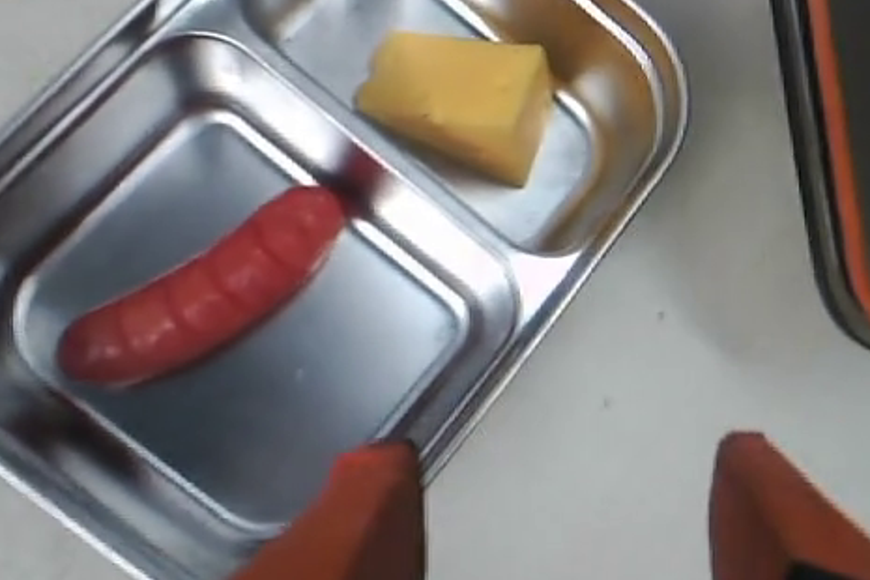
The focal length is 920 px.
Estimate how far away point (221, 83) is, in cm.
30.0
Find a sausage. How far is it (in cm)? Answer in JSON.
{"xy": [169, 322], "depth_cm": 27.9}
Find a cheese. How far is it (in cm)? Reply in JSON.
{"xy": [472, 98], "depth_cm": 30.9}
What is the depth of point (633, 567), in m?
0.33
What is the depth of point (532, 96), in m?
0.32
